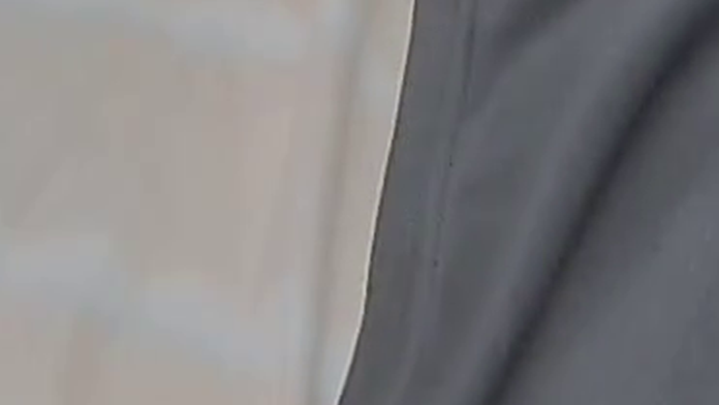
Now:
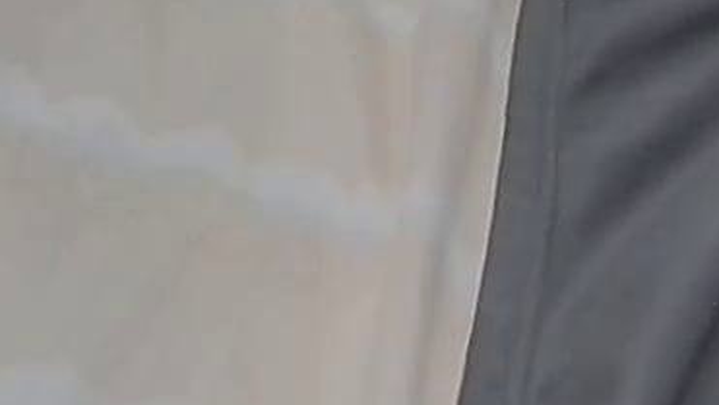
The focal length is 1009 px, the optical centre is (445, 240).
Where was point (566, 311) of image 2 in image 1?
[486, 118]
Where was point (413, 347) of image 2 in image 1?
[330, 159]
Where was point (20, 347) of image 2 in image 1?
out of view
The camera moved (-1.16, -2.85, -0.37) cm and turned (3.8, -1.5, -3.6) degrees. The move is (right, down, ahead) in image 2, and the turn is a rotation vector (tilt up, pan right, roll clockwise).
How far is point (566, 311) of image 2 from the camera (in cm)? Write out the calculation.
Match in image 1: (486, 118)
Lens distortion: small
With the camera's turn undone = (486, 118) rotated by (-3.8, 1.5, 3.6) degrees = (518, 189)
Shift in y = 189 - 311 = -122 px
Pixels from centre = 189 - 240 = -51 px
Depth = (focal length * move down - pixels from centre * move ahead) / shift = (1009 * (-2.85) - (-51) * (-0.37)) / (-122) = (-2875.65 - 18.87) / (-122) = -2894.52 / (-122) = 23.7 cm
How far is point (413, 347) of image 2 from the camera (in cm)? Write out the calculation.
Match in image 1: (330, 159)
Lens distortion: small
With the camera's turn undone = (330, 159) rotated by (-3.8, 1.5, 3.6) degrees = (360, 220)
Shift in y = 220 - 347 = -127 px
Pixels from centre = 220 - 240 = -20 px
Depth = (focal length * move down - pixels from centre * move ahead) / shift = (1009 * (-2.85) - (-20) * (-0.37)) / (-127) = (-2875.65 - 7.4) / (-127) = -2883.05 / (-127) = 22.7 cm
